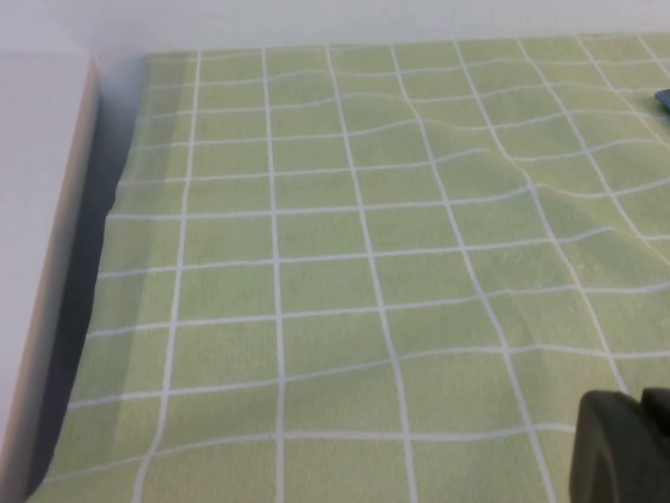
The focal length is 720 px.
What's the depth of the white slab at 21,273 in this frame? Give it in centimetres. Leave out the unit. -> 38.5
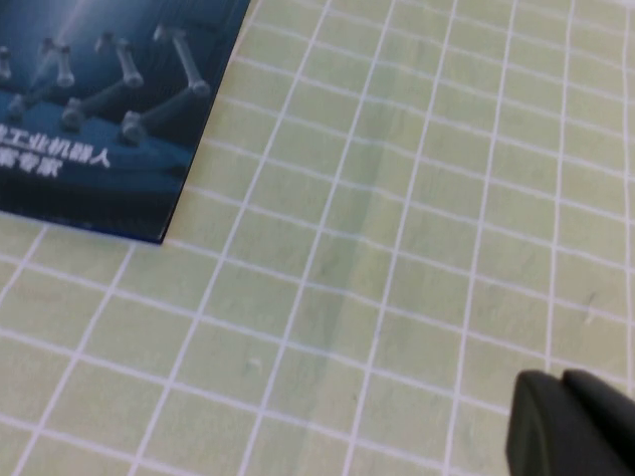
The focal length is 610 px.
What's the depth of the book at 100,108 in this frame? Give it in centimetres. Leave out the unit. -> 38.8
